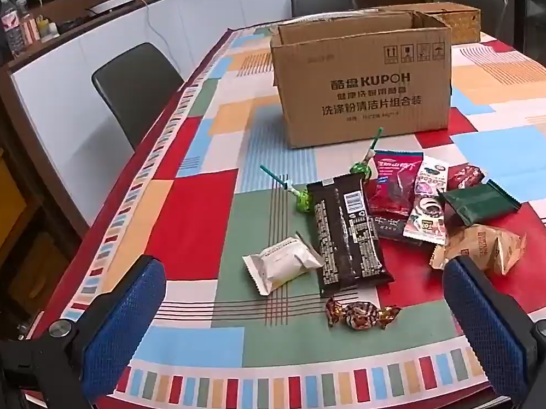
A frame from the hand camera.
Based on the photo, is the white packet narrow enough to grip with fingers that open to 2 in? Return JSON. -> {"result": true}
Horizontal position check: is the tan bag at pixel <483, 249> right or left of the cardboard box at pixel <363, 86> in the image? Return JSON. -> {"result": "right"}
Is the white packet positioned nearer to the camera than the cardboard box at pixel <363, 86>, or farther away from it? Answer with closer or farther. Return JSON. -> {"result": "closer"}
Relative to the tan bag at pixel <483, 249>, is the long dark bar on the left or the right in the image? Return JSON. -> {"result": "left"}
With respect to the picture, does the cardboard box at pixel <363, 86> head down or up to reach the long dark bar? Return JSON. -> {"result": "down"}
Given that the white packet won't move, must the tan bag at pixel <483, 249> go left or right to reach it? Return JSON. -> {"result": "left"}
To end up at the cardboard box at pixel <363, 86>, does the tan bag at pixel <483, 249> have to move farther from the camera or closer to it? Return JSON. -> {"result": "farther"}
